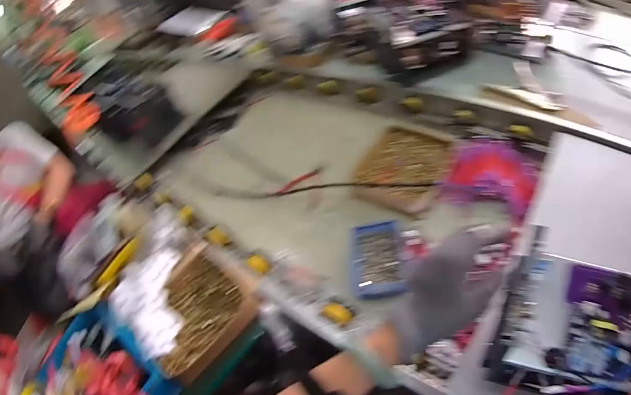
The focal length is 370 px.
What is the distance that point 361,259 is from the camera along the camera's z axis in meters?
0.696

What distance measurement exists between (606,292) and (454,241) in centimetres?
21.8

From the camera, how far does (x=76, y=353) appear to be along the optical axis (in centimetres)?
58.5

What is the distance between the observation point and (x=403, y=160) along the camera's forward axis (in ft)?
2.751

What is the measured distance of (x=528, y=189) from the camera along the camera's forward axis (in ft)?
2.099

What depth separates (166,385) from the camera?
532 mm

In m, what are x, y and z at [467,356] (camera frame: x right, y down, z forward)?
(0.220, 0.233, 0.472)

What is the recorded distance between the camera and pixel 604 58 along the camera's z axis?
75.8 centimetres

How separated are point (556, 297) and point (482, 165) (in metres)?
0.431

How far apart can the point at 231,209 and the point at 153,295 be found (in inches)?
13.98

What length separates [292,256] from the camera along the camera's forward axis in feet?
2.534

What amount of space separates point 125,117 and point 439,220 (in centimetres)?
113.3

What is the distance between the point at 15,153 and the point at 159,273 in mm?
740

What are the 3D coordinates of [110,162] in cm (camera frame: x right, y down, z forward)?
(-66.5, -11.0, 106.9)

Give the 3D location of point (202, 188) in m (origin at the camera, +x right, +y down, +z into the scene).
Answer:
(-0.323, -0.024, 1.029)

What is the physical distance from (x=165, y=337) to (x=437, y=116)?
2.576 feet

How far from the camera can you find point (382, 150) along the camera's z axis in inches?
34.55

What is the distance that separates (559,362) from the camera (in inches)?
12.21
